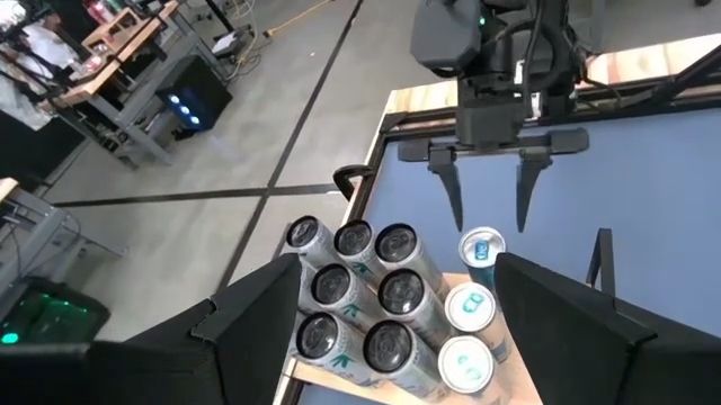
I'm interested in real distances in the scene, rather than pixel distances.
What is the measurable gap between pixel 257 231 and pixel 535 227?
5.562ft

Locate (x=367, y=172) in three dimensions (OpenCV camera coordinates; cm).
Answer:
(0.9, -7.4, 78.8)

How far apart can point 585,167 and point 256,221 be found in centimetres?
178.9

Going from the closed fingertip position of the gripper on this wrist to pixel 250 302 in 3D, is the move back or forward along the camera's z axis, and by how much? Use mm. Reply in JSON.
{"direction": "back", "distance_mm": 36}

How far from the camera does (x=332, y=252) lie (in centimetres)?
50.7

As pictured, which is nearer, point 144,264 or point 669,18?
point 669,18

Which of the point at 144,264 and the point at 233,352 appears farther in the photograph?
the point at 144,264

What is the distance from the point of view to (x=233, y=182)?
2432mm

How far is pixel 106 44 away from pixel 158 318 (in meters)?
1.884

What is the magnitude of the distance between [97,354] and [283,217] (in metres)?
2.024

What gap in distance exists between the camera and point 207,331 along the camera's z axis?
0.061 metres

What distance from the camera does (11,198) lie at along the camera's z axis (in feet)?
6.041

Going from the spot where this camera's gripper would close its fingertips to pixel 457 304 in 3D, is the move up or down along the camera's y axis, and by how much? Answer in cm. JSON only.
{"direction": "down", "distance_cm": 8.2}

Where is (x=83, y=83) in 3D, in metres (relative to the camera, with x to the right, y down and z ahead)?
(-1.755, -0.775, 2.263)

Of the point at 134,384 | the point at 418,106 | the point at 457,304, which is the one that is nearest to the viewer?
the point at 134,384

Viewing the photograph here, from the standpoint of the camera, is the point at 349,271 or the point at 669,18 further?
the point at 669,18

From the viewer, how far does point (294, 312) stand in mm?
101

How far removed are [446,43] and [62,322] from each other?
2.545 metres

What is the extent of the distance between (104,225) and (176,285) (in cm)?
133.0

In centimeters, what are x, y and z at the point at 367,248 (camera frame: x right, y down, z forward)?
(0.5, 5.0, 45.0)

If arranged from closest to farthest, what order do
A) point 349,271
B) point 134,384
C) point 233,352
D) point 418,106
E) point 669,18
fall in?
1. point 134,384
2. point 233,352
3. point 349,271
4. point 418,106
5. point 669,18

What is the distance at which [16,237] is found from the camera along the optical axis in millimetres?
2002

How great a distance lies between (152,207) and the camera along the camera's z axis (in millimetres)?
2721

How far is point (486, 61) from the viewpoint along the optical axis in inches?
12.49

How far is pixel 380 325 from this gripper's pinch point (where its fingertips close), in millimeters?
288

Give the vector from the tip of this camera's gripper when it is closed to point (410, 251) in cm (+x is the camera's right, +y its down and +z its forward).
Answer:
(4.3, 3.1, 30.5)

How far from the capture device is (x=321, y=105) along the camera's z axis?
2560 millimetres
